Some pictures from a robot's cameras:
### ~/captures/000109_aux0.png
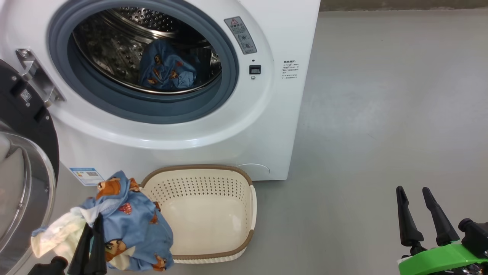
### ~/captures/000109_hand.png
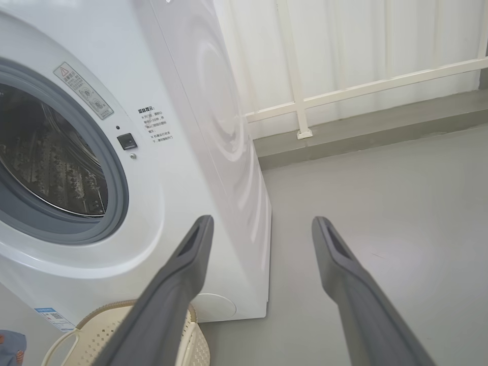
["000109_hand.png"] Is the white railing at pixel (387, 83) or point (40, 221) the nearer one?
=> point (40, 221)
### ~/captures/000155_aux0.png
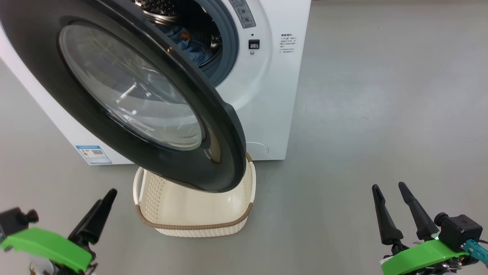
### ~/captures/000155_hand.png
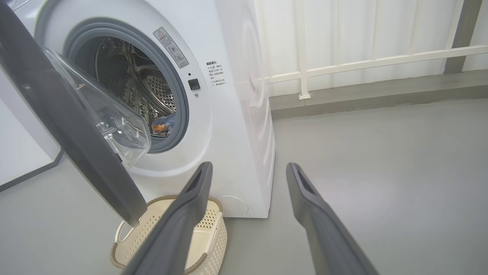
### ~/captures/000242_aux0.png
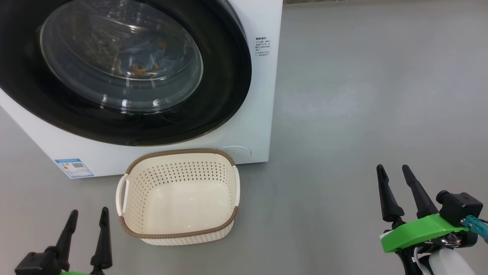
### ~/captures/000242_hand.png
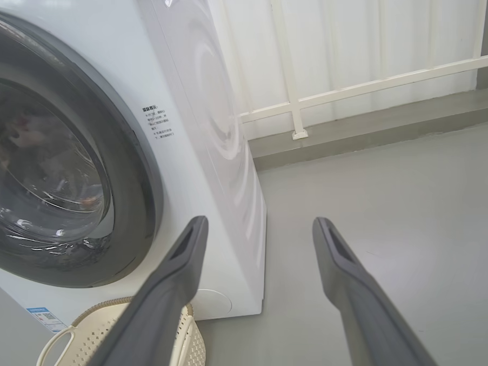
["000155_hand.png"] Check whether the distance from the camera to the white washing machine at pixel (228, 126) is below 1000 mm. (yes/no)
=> yes
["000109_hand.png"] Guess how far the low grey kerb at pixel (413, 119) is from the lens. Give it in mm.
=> 1096 mm
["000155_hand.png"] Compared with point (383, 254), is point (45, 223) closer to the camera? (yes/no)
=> no
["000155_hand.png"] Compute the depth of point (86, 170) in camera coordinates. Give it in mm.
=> 221 mm
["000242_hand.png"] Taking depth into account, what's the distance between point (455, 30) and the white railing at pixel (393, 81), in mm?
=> 299 mm
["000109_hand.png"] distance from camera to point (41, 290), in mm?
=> 574 mm
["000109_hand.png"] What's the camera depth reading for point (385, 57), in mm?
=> 1123 mm
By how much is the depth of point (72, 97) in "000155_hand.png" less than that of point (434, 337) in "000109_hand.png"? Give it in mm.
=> 214 mm
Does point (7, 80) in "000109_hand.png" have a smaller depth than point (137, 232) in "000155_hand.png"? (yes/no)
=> yes
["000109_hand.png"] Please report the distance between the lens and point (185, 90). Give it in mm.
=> 367 mm
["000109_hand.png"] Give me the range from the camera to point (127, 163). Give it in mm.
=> 395 mm
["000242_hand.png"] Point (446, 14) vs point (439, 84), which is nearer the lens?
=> point (446, 14)
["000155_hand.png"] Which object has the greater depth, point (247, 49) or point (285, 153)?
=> point (285, 153)
